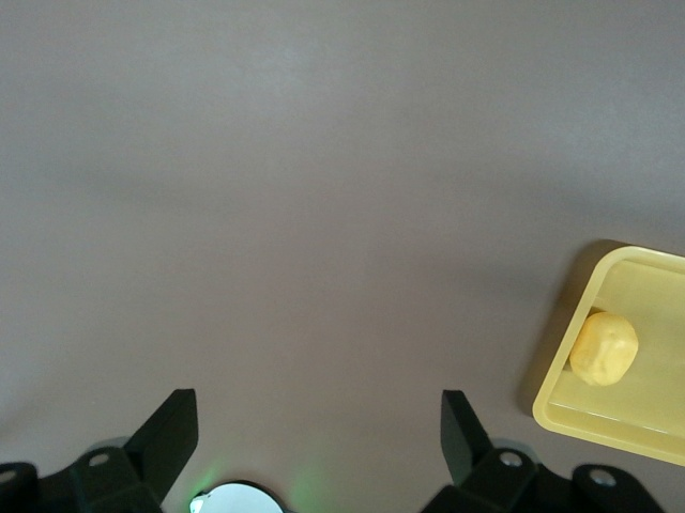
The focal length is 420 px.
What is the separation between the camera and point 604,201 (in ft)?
1.512

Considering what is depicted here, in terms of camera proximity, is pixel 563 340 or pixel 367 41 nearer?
pixel 367 41

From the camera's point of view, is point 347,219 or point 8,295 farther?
point 8,295

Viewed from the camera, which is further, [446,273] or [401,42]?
[446,273]

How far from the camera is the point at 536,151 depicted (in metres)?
0.456

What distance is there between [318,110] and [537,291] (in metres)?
0.341

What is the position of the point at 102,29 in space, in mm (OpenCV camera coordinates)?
(-291, -277, 490)

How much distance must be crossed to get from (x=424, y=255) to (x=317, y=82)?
239mm

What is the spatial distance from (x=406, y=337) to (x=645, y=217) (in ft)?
1.016

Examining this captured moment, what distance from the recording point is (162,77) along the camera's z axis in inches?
19.54

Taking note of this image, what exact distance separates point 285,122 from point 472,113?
21.4cm

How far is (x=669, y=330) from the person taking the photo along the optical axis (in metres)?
0.497

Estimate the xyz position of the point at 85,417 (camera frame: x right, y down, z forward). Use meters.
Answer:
(-0.436, 0.262, 0.687)

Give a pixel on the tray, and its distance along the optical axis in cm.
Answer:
(599,422), 53.8 cm

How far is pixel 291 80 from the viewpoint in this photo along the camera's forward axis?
1.557ft

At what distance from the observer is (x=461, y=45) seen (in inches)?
17.18

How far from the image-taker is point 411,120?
467 mm

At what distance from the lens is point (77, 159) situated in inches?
21.53
